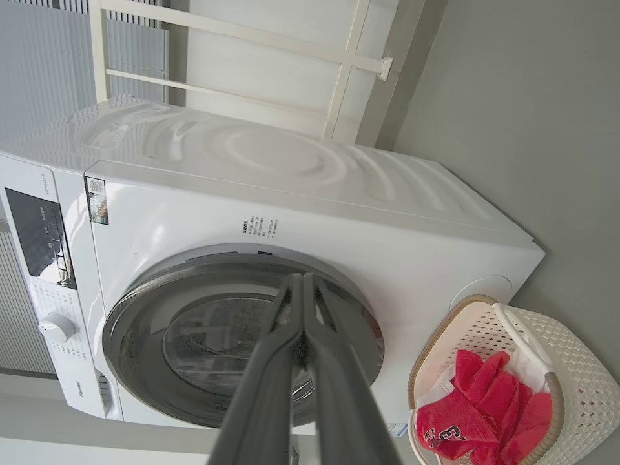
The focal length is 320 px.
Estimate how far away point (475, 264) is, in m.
0.477
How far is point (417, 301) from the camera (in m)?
0.517
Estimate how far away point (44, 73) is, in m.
1.072
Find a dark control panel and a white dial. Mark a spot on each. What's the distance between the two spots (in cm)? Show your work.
Dark control panel: pixel (37, 239), depth ≈ 45.9 cm
White dial: pixel (55, 328), depth ≈ 53.2 cm
Offset across the image ≈ 15.7 cm
Depth offset = 53.2 - 45.9 = 7.3 cm
Straight-line distance = √(offset across the image² + depth offset²) = √(15.7² + 7.3²) = 17.3 cm
